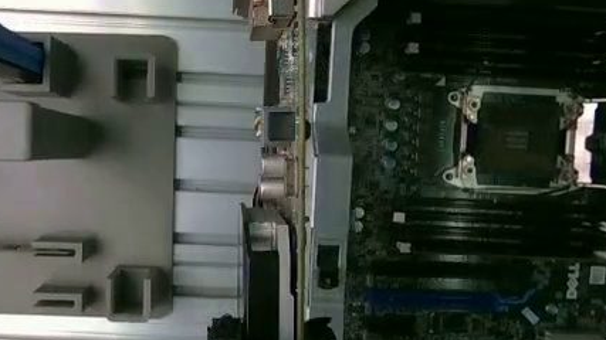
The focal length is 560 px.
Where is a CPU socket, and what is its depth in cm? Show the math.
Pixel: (514, 139)
Edges: (455, 136), (571, 143)
Span in the image = √((571 − 455)² + (143 − 136)²) = 116 px
Physical span ≈ 8.3 cm
Depth = focal length × physical span ÷ span in the image = 560 × 8.3 ÷ 116 = 40.1 cm
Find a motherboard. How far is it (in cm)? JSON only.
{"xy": [520, 262], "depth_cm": 40.1}
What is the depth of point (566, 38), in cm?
39.3
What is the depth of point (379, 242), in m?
0.399
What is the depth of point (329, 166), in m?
0.246
